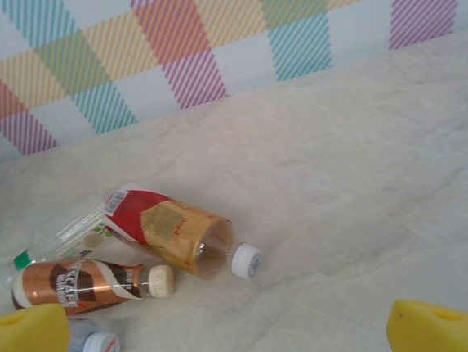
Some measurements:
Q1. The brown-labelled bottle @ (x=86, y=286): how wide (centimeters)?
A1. 5.2 centimeters

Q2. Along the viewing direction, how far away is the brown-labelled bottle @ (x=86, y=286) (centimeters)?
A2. 31.8 centimeters

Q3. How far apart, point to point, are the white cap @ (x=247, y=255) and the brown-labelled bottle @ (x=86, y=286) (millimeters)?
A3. 164 millimeters

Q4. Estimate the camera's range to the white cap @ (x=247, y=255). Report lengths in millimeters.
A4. 289 millimeters

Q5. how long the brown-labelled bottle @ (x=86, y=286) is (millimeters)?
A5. 168 millimeters

